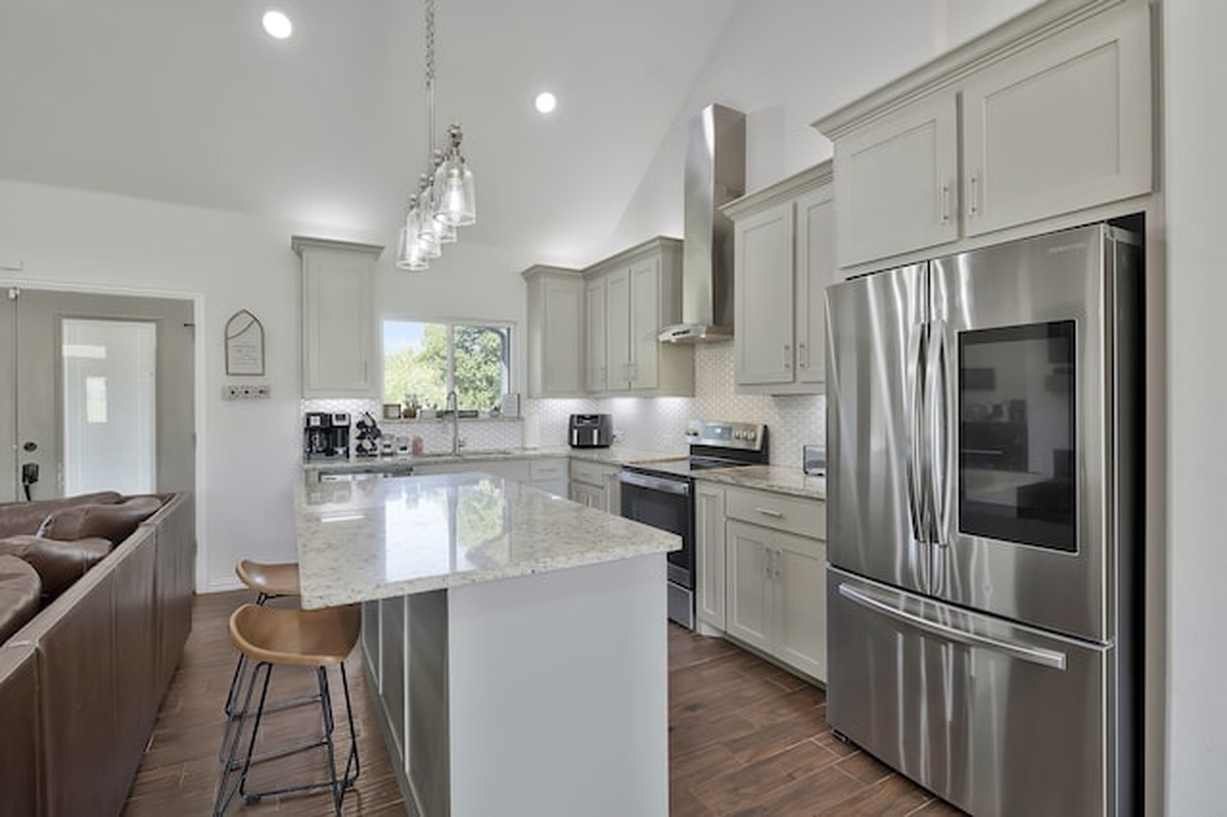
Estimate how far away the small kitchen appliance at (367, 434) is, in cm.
469.9
